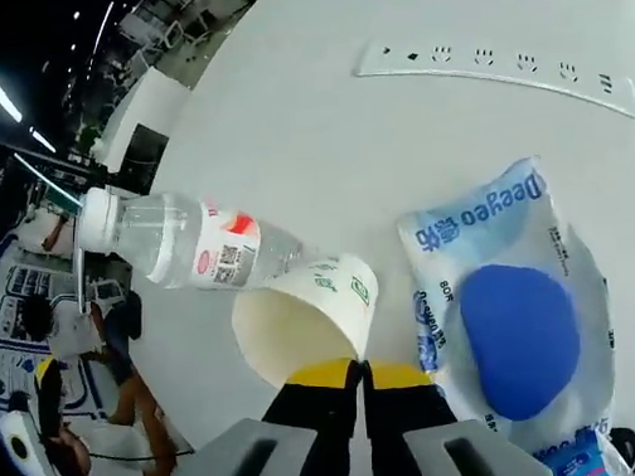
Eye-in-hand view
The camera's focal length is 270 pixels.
Question: Need depth of the blue-and-white wipes pack located at (515, 324) from the camera.
(a) 3 inches
(b) 5 inches
Answer: (b)

Question: Need depth of point (514, 74) from the camera.
(a) 12 inches
(b) 6 inches
Answer: (b)

Question: Need depth of the built-in socket strip located at (494, 67) from the camera.
(a) 10 inches
(b) 3 inches
(c) 4 inches
(d) 7 inches
Answer: (d)

